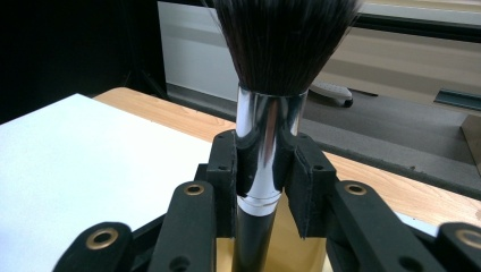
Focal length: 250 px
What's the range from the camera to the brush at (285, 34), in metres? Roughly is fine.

~0.06m.

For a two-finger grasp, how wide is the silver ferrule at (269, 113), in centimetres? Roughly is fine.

~2cm.

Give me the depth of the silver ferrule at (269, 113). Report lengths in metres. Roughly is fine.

~0.08m.

